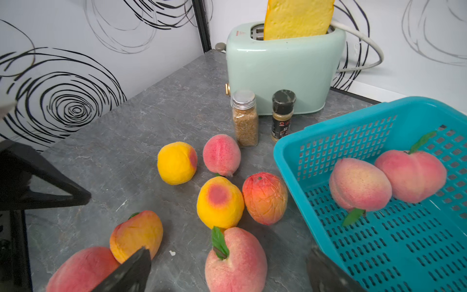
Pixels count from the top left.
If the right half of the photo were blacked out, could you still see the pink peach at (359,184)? no
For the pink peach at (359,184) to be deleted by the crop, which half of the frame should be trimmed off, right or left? right
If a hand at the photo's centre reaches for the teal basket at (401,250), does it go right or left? right
